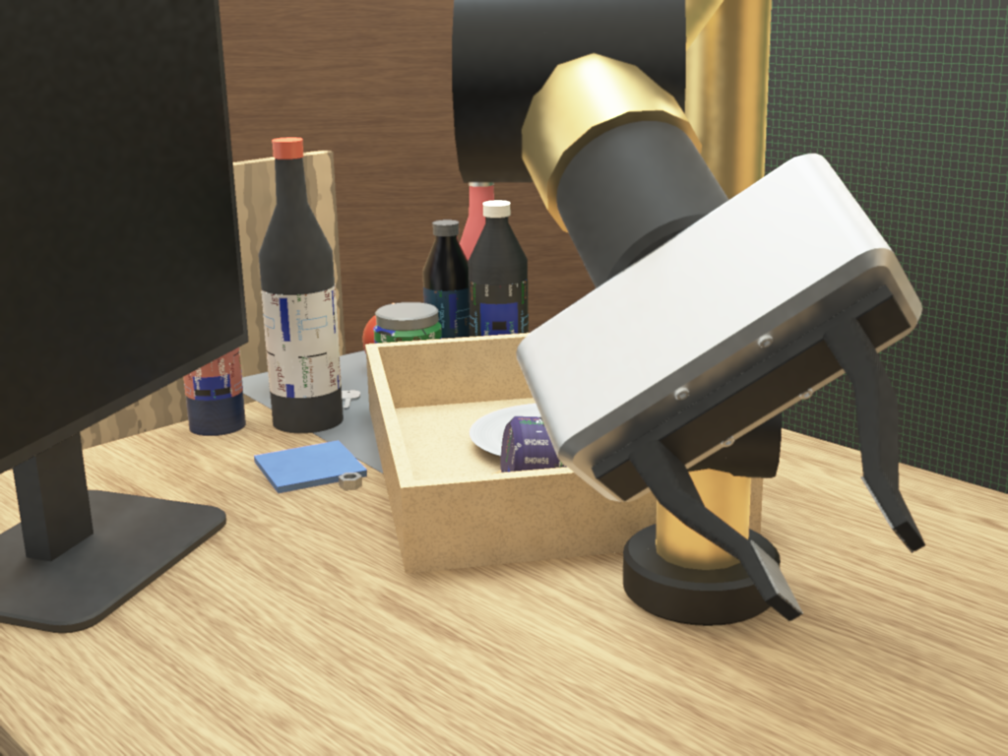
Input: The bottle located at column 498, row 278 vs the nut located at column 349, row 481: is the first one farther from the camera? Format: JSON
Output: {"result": true}
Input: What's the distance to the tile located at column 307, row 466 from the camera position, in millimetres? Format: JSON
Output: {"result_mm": 1199}
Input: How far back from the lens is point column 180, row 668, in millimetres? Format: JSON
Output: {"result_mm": 868}
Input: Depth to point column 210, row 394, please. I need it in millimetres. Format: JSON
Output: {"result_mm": 1289}
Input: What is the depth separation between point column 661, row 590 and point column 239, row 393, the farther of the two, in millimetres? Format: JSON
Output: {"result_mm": 401}
